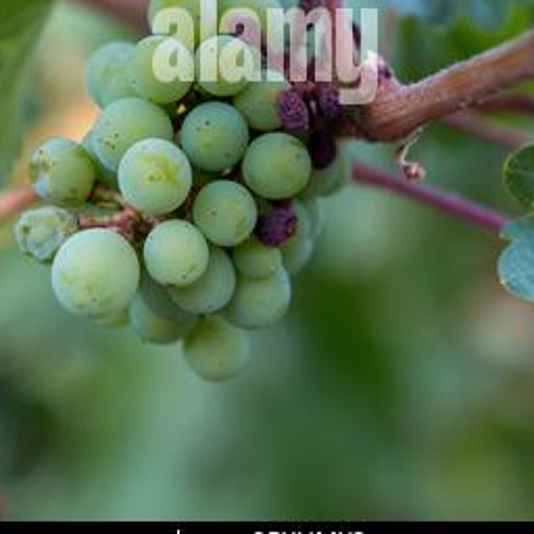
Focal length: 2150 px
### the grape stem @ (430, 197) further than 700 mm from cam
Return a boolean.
False

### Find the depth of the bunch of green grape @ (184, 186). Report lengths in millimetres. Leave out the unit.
319

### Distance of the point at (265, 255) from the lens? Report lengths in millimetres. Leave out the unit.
331

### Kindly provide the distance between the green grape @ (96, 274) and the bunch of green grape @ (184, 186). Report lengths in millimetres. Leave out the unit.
19

